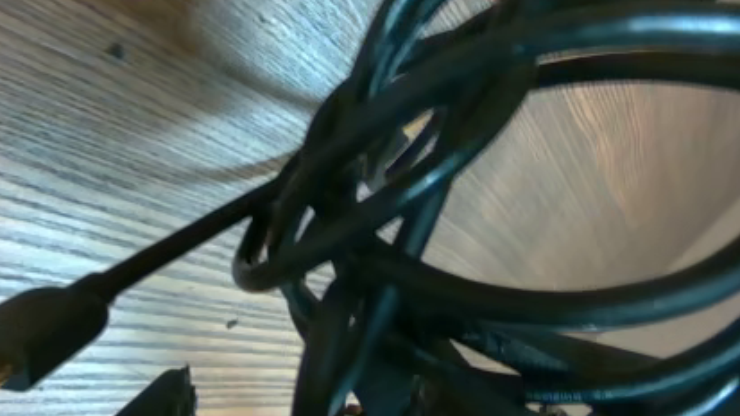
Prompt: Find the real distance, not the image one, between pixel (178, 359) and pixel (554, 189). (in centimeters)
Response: Approximately 24.5 centimeters.

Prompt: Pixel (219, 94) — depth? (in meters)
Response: Approximately 0.157 meters.

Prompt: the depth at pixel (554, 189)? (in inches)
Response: Approximately 14.4 inches.

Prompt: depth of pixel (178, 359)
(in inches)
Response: Approximately 9.0 inches.

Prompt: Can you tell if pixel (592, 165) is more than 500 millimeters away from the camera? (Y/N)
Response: N.

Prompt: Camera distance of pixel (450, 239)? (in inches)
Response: Approximately 12.5 inches.

